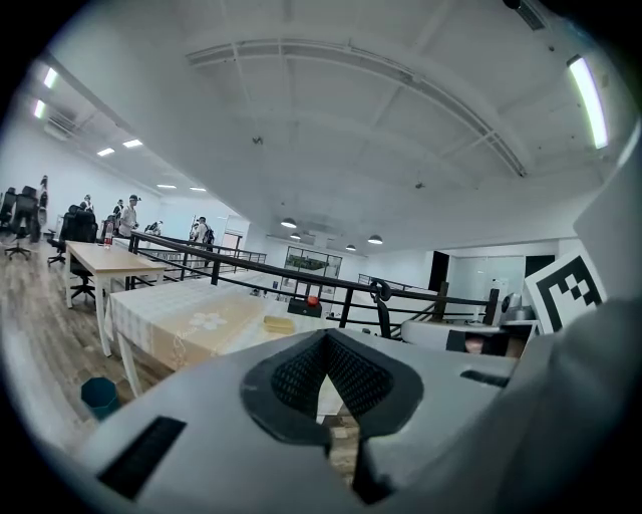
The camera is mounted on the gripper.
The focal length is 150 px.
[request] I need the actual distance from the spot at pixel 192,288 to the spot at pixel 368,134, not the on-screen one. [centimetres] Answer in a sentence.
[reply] My estimate is 350 cm.
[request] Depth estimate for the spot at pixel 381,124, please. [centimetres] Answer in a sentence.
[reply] It's roughly 211 cm from the lens.
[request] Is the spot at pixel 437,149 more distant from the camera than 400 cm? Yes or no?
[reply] No.
